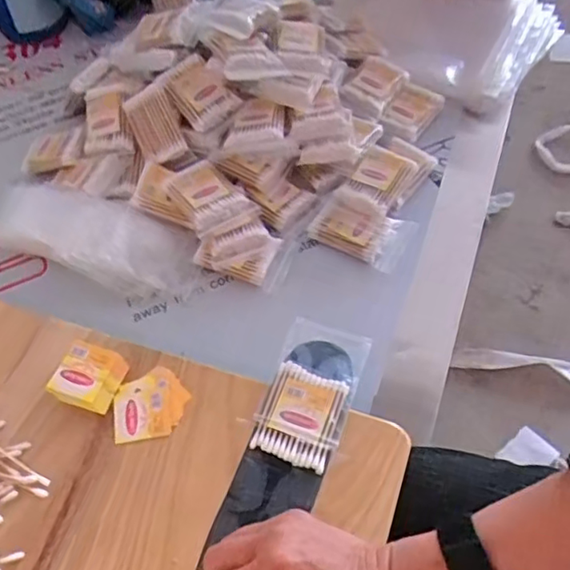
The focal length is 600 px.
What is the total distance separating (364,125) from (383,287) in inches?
7.89

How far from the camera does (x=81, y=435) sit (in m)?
0.448

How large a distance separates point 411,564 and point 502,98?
544 millimetres

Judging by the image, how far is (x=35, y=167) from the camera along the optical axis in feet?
2.145

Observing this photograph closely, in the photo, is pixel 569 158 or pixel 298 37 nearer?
pixel 298 37

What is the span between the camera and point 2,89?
2.535 ft

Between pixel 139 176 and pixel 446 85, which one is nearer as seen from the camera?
pixel 139 176

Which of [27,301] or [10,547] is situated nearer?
[10,547]

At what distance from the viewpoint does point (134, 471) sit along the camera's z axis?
16.99 inches

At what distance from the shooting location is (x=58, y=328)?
1.638 feet

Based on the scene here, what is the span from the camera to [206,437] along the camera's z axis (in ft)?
1.458

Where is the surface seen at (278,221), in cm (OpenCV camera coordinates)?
(-0.7, -6.5, 61.8)

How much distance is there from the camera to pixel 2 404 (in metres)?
0.469

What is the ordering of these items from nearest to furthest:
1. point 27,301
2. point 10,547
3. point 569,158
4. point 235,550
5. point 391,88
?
point 235,550 → point 10,547 → point 27,301 → point 391,88 → point 569,158

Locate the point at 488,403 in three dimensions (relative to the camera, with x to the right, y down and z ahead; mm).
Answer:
(339, 198, 1002)

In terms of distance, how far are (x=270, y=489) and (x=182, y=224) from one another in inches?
11.87

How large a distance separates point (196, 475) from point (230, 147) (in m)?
0.335

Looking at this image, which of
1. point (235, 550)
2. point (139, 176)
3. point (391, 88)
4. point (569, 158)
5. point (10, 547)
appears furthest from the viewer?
point (569, 158)

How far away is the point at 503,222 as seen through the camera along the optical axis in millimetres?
1189

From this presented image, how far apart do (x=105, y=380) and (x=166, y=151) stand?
0.280m

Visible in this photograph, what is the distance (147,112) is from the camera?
62.8 centimetres

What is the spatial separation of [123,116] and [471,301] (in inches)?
27.48

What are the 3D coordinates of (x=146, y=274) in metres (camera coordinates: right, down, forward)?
(-0.135, -0.010, 0.575)
